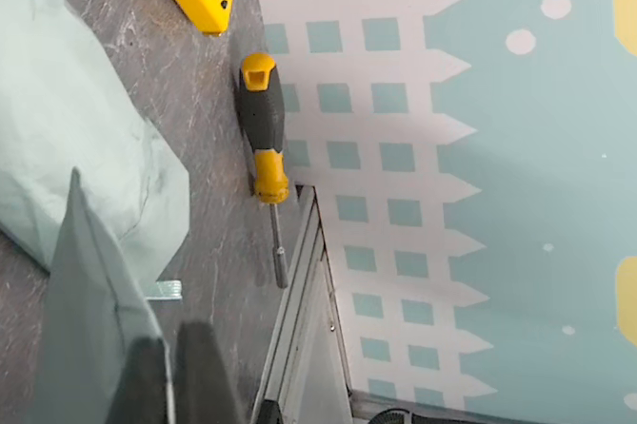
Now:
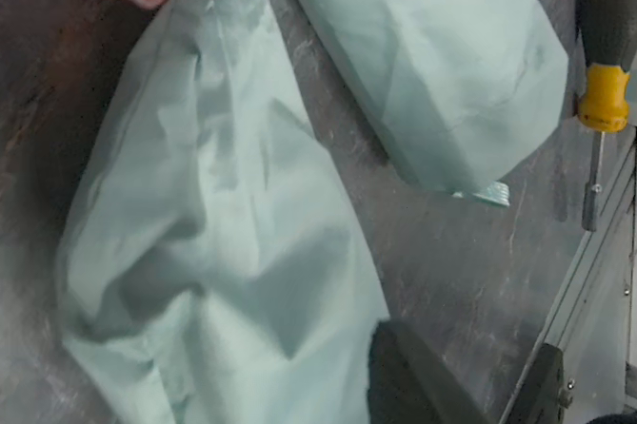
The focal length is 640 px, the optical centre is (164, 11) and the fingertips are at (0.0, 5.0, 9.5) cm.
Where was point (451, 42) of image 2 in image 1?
[76, 193]
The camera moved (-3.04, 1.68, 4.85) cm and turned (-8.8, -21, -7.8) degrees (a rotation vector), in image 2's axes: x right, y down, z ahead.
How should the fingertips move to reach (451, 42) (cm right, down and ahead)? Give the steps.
Match in image 1: (76, 193)
Lens distortion: small
With the camera's turn undone = (76, 193) rotated by (8.8, 21, 7.8) degrees = (295, 94)
Shift in x = 295 - 451 = -156 px
Pixels from centre = 295 - 164 = 131 px
Depth = (focal length × move right - pixels from centre × move ahead) / shift = (640 × (-3.04) - 131 × 4.85) / (-156) = (-1945.6 - 635.35) / (-156) = -2580.95 / (-156) = 16.5 cm
Right of the camera = (x - centre x) × depth / focal length = (451 - 164) × 16.5 / 640 = 7.4 cm
Down from the camera = (y - centre y) × depth / focal length = (42 - 11) × 16.5 / 640 = 0.8 cm
From the fingertips = (right, down, depth) - fingertips = (7.4, 0.8, 16.5) - (0.0, 5.0, 9.5) = (7.4, -4.2, 7.0) cm
Would the fingertips close on that exact spot? no
